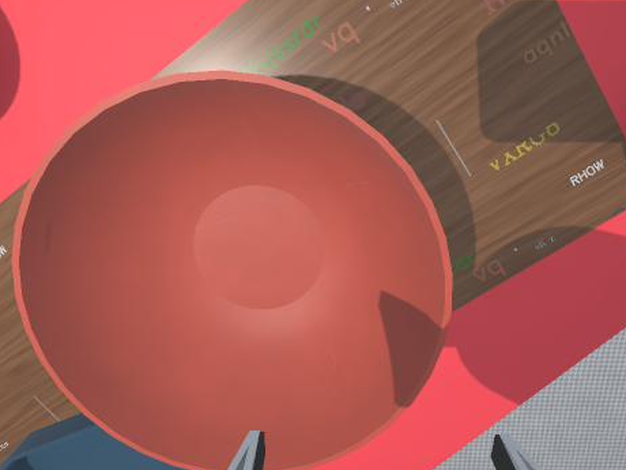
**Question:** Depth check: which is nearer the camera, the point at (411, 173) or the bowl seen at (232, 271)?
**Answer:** Closer: the point at (411, 173)

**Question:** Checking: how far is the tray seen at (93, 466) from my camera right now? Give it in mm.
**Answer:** It's about 310 millimeters away.

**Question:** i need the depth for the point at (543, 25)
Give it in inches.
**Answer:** Maybe 8.5 inches.

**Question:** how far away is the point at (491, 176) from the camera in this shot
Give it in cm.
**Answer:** Around 24.0 centimeters.

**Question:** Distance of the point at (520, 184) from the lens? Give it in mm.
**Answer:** 241 millimeters or so.

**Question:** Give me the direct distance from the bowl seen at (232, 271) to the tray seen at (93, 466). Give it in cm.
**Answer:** About 18.0 centimeters apart.

